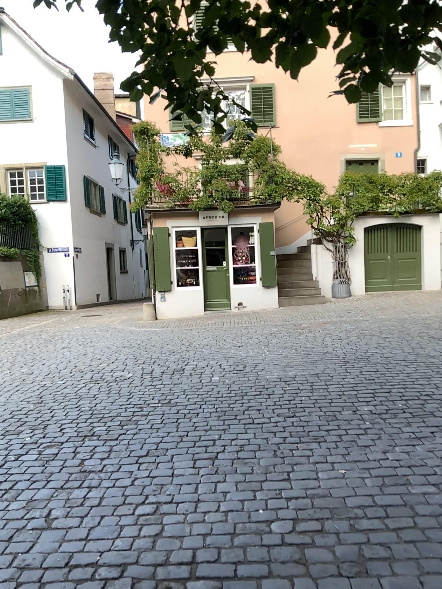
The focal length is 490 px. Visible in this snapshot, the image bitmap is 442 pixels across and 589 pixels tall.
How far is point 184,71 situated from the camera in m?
2.23

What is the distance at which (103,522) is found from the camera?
9.48 ft

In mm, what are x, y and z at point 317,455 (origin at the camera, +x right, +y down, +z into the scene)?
(714, 1215, 3646)

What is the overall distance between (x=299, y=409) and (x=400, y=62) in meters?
3.22

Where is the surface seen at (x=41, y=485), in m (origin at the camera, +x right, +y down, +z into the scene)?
(-1.26, 1.35, 3.42)

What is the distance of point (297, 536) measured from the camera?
2.65 metres

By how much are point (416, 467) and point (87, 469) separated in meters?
2.36

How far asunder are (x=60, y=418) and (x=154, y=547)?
2599mm

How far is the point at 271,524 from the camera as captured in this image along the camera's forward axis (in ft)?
9.10

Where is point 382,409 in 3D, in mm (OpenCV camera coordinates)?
(1471, 1072, 4488)

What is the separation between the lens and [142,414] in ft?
16.0

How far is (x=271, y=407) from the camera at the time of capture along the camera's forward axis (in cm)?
482

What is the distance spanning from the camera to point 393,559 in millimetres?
2408

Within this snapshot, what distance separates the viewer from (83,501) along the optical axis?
315 cm

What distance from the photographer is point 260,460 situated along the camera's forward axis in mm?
3633
